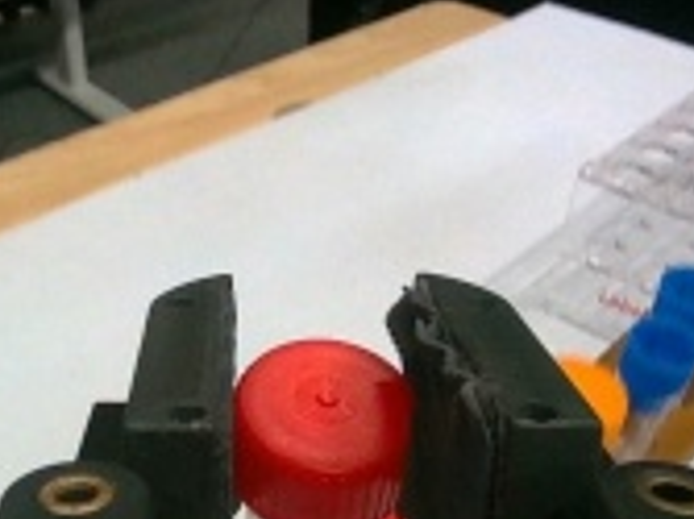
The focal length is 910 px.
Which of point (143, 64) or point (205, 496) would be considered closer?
point (205, 496)

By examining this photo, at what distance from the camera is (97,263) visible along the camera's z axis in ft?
1.40

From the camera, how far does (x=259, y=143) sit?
0.54 m

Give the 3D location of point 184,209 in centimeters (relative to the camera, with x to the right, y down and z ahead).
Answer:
(-8.6, -2.6, 47.2)

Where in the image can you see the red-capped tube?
(317,450)

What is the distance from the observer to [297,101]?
0.63m

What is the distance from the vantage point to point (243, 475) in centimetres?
8.8

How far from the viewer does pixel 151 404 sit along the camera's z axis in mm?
75

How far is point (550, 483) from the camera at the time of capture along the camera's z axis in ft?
0.24

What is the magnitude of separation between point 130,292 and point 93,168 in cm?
15.5

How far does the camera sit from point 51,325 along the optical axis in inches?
15.20

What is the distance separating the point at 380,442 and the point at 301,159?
1.455 ft

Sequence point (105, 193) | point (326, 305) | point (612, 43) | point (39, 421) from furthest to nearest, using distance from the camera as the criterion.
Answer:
point (612, 43) → point (105, 193) → point (326, 305) → point (39, 421)

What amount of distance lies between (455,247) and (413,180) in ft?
0.22

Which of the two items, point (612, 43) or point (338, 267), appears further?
point (612, 43)

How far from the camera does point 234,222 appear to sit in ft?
1.52

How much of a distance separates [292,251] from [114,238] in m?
0.09

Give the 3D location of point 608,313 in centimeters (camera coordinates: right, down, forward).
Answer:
(11.2, 2.4, 40.9)
